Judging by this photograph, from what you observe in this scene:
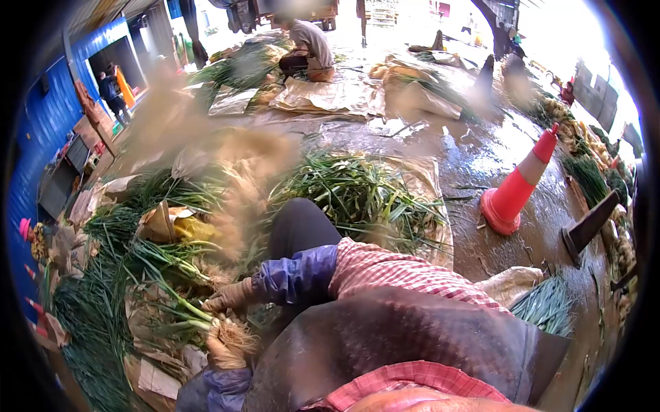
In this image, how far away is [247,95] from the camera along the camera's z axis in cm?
169.0

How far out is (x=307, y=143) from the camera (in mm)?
1327

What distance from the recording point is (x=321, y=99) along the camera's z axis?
159.9cm

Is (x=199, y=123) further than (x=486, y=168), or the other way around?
(x=199, y=123)

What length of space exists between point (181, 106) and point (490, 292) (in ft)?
9.365

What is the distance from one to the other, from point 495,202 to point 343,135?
3.425ft

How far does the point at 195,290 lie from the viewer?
24.72 inches

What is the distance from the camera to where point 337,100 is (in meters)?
1.577

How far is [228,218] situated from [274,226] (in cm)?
41.2

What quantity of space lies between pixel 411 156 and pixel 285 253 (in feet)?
3.372

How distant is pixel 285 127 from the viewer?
1.441m

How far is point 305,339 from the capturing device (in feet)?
0.744

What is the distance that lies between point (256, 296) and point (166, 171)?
94.2cm

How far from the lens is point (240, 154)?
1019 millimetres

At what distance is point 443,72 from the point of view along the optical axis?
2.228 m

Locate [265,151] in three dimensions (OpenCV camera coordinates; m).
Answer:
(-0.363, -0.324, 1.155)

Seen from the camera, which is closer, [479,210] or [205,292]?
[205,292]

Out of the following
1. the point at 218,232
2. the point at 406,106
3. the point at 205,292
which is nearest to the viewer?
the point at 205,292

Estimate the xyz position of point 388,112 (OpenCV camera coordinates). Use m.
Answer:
(0.484, -0.763, 1.519)

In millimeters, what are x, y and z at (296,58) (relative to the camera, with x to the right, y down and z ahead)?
(-336, -1578, 1807)

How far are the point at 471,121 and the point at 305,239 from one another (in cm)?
177.1

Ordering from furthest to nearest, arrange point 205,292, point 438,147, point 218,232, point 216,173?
point 438,147
point 216,173
point 218,232
point 205,292

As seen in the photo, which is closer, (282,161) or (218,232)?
(218,232)
